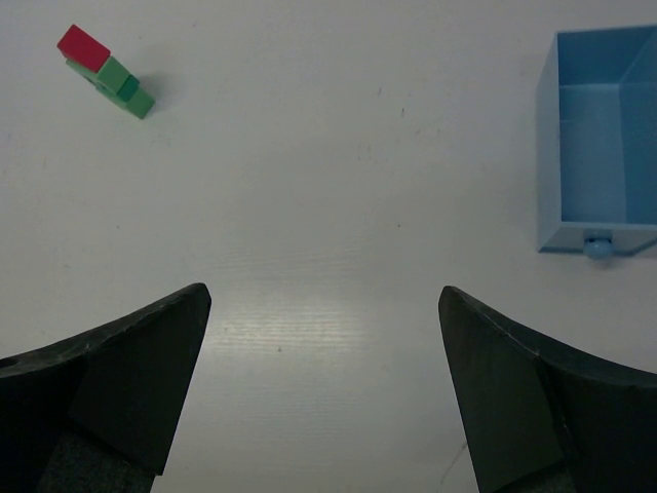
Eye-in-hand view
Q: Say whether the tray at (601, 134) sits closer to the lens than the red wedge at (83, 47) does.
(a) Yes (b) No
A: (a) Yes
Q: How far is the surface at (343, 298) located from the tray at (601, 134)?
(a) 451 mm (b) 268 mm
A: (b) 268 mm
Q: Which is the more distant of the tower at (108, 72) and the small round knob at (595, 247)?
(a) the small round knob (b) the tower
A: (b) the tower
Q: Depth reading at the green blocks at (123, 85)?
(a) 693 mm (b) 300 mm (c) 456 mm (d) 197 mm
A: (c) 456 mm
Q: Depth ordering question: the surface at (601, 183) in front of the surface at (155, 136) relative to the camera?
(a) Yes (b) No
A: (a) Yes
